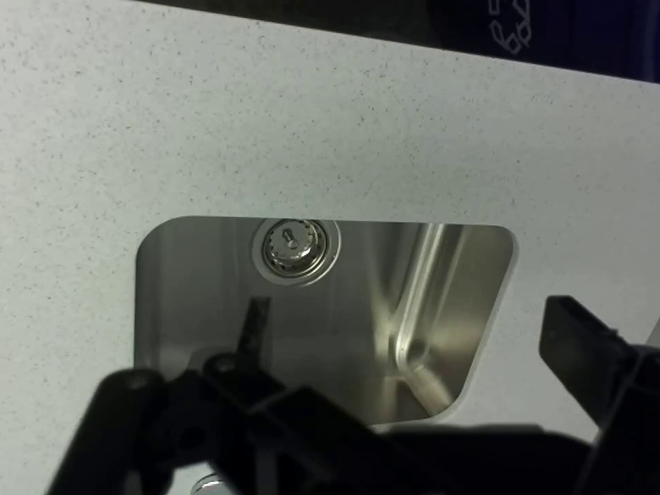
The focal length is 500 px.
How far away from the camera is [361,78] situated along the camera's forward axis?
398mm

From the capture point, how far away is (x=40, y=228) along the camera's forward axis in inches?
14.68

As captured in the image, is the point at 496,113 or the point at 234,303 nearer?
the point at 496,113

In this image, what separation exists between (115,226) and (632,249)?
54.7cm

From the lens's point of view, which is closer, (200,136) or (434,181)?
(200,136)

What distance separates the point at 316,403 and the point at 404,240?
596mm

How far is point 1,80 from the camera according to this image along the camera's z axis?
12.65 inches

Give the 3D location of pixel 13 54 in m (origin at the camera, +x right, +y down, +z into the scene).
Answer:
(-0.204, -0.125, 0.317)

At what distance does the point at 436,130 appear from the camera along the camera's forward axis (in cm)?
44.1

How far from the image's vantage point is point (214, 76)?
0.362 metres

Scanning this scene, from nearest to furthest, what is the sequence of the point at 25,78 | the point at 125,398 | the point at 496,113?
the point at 125,398, the point at 25,78, the point at 496,113

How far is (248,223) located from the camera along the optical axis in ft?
1.989

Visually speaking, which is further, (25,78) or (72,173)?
(72,173)

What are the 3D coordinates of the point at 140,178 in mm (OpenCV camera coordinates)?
(-145, -53, 379)

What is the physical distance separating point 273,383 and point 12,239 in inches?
13.69

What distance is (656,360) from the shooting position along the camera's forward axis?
119mm

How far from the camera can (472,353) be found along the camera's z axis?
61.4cm

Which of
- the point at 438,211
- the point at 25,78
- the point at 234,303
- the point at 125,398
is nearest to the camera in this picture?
the point at 125,398

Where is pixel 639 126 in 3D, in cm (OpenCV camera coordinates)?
(30.2, -11.9, 50.8)

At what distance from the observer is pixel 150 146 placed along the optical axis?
14.61 inches

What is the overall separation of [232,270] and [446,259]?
278 mm

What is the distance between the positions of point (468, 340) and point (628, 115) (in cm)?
30.1

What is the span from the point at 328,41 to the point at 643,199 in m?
0.395
